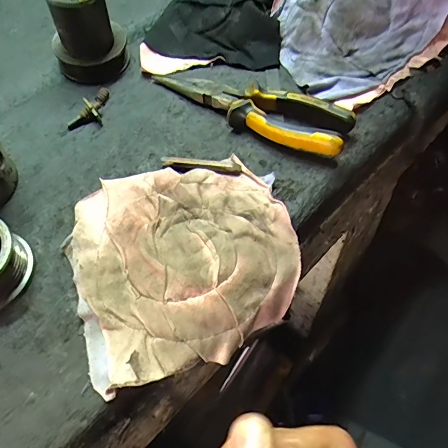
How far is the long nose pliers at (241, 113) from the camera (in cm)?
34.6
